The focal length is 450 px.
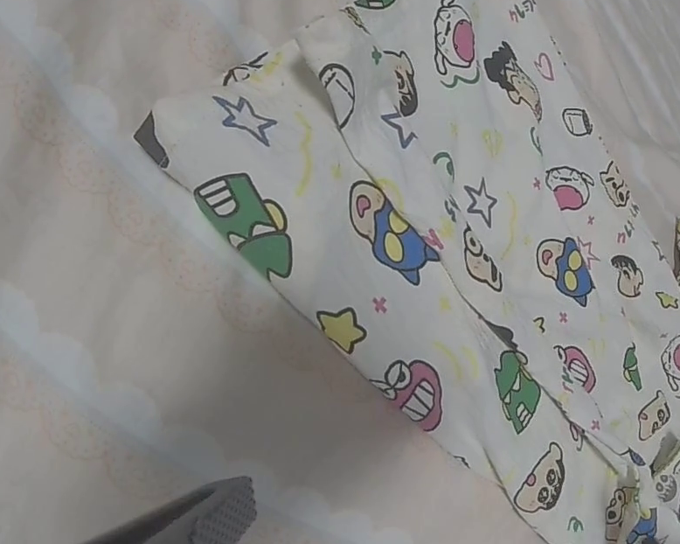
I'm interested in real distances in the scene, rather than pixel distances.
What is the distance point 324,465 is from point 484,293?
11.8 cm

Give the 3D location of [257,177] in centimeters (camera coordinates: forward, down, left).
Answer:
(17.6, -3.6, 3.2)

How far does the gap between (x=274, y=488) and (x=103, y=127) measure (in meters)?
0.163

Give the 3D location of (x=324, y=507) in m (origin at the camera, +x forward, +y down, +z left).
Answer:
(0.197, 0.107, 0.011)

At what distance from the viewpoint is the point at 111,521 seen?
158 millimetres

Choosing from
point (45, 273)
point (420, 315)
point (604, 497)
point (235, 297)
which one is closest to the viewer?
point (45, 273)

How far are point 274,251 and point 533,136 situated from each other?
0.199 meters

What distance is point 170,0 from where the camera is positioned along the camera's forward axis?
19.2cm

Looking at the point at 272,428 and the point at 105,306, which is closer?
the point at 105,306

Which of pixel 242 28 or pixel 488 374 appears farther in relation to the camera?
pixel 488 374

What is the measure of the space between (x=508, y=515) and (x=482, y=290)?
5.60 inches

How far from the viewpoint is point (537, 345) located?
25.7 centimetres

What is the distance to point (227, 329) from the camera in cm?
18.7

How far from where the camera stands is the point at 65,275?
6.42 inches

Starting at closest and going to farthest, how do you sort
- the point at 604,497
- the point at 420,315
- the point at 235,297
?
the point at 235,297 → the point at 420,315 → the point at 604,497

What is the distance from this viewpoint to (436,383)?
0.217 meters

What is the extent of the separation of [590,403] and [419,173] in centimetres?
20.4

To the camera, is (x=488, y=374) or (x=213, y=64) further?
(x=488, y=374)

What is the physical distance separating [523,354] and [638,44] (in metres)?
0.431

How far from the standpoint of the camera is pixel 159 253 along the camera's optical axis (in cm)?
18.0

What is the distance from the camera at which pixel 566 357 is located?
274 millimetres

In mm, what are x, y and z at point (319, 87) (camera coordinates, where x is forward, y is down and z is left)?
(206, -86, 12)

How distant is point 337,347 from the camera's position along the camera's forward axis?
0.197m
